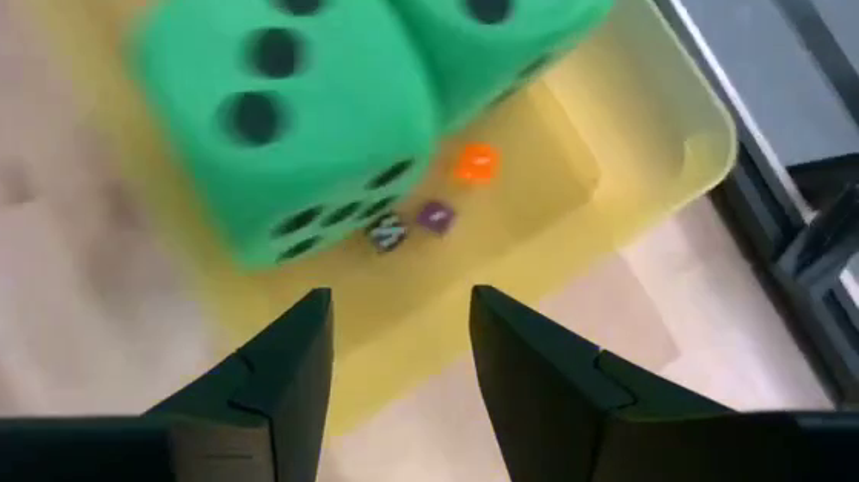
Which of the teal die at (280, 69) or the small black die at (389, 231) could the wrist camera touch with a longer straight move?
The small black die.
If a robot cleared objects in order of distance from the camera, nearest first, would the small black die at (389, 231) be cleared before the teal die at (280, 69)?
No.
